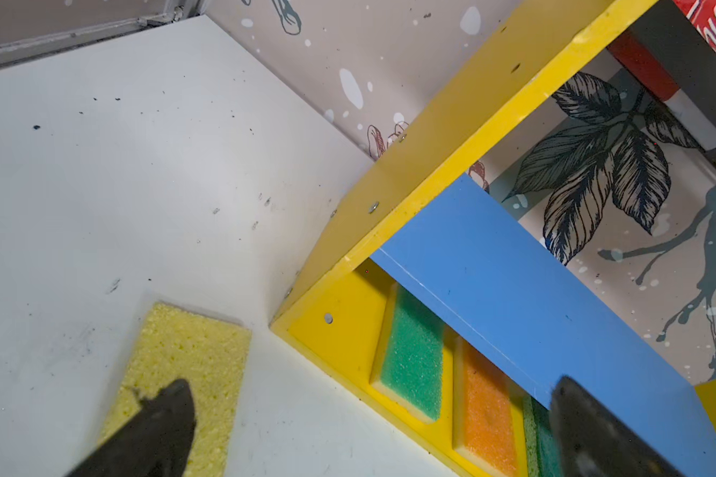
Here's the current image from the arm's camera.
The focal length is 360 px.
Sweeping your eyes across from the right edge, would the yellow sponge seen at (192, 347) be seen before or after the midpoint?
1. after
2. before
1
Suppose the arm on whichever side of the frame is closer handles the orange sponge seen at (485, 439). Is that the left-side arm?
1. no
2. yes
1
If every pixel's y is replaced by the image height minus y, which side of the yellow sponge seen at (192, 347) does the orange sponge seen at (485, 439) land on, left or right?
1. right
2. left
1
